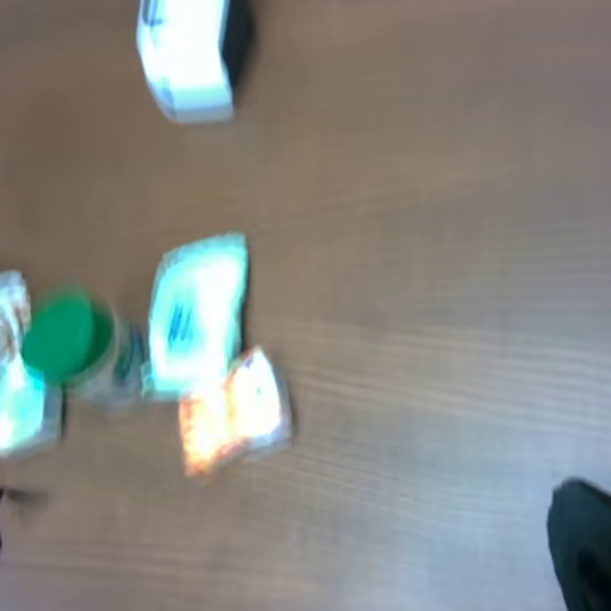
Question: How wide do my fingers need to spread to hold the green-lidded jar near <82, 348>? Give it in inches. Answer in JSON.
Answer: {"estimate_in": 3.3}

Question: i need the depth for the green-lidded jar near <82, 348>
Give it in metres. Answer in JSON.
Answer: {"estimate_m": 0.370}

